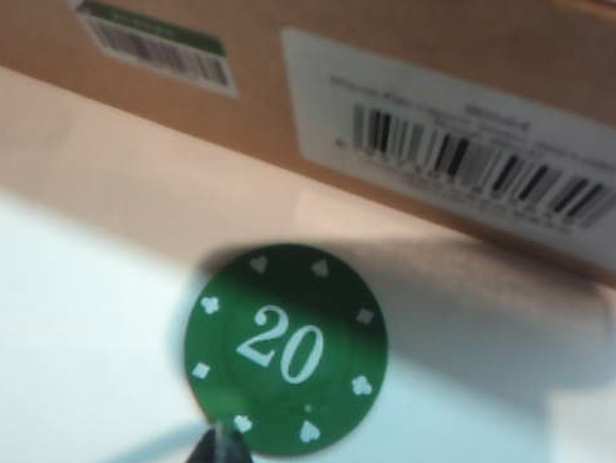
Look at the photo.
What is the depth value of the spot at (462, 302) (millimeters)? Number only. 112
i need the depth for the spot at (260, 378)
Answer in millimeters. Number only. 109
What is the depth value of the spot at (574, 157) (millimeters)? Number only. 75
Looking at this photo, what's the depth of the spot at (473, 56) (millimeters)? Number only. 64
Say the depth of the spot at (582, 336). Answer in millimeters. Number only. 109
What distance is the spot at (374, 378) from the camera at (millimeters)? Number only. 109
